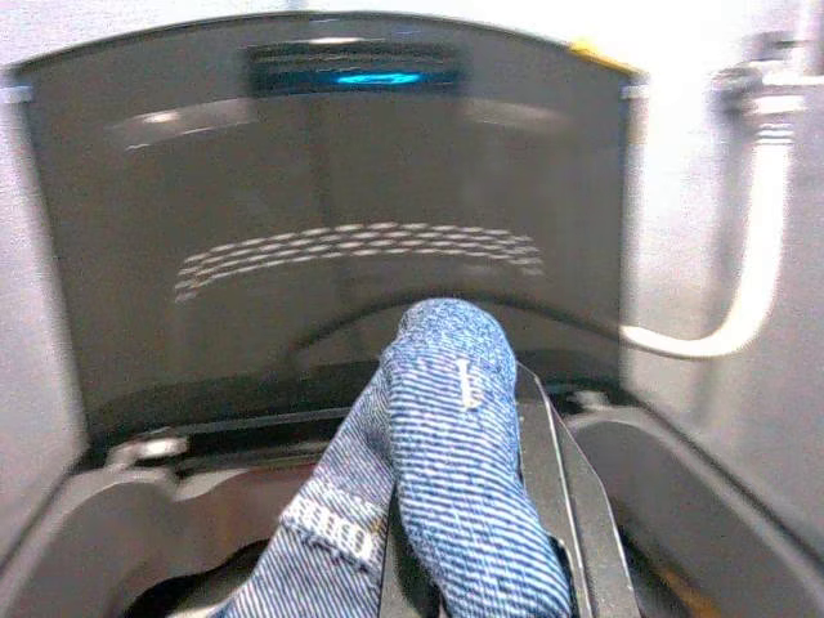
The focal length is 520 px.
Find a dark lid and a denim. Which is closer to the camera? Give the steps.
Dark lid: at (267, 180), depth ≈ 35.4 cm
Denim: at (430, 430), depth ≈ 7.0 cm
Depths: 7.0 < 35.4
Closer: denim
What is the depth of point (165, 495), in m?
0.354
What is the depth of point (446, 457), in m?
0.067
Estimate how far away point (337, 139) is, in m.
0.353
